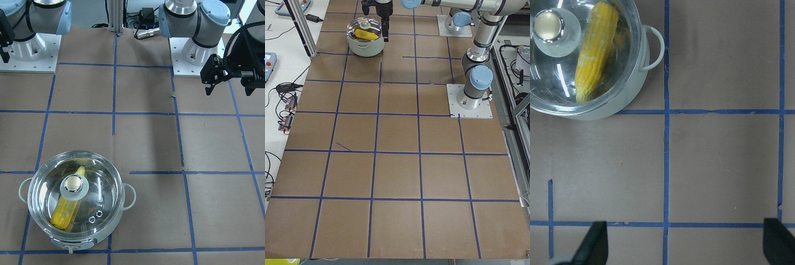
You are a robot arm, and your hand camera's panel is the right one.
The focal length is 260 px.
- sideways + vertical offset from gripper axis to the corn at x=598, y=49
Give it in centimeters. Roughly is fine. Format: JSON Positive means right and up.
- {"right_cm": -13, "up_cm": 17}
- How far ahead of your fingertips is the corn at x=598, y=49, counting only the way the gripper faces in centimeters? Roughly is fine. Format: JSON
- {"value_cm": 30}
